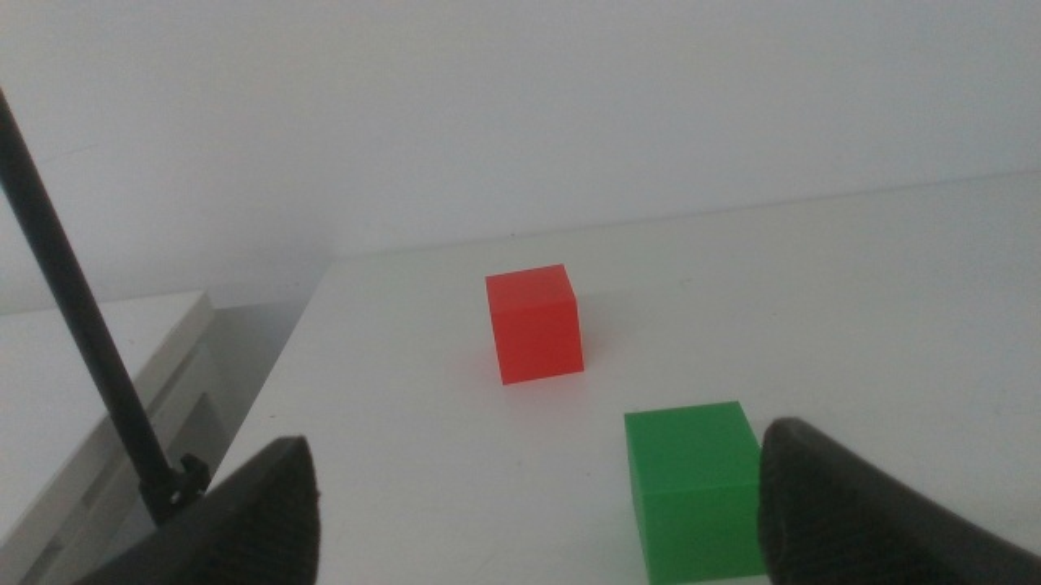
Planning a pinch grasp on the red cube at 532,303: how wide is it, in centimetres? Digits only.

5.1

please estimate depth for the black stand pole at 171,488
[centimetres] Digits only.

48.5

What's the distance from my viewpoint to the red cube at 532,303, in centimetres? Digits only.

43.6

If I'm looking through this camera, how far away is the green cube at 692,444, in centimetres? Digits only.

30.9

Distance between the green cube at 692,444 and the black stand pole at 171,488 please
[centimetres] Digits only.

35.4

